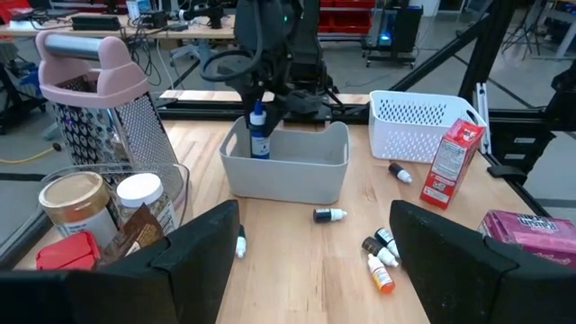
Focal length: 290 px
Prompt: Can you tell how far pixel 328,264 is from the camera?
Response: 36.9 cm.

Prompt: Report the point-to-point distance between pixel 531,94 and the bottle at 259,138.
Response: 347.8 cm.

Prompt: Can you tell how far the grey bin at 286,171 is from the camera?
Response: 41.1 cm.

Prompt: What's the camera's distance to the bottle at 259,138?
Response: 46.5 cm.

Prompt: What's the z-distance of pixel 531,94 from the camera?
Response: 285.6 cm.

Prompt: At what distance from the camera does pixel 505,109 appear?
Response: 72.1 cm.

Prompt: How far away does pixel 410,292 sit from the point where this was shot?
Response: 33.9 cm.

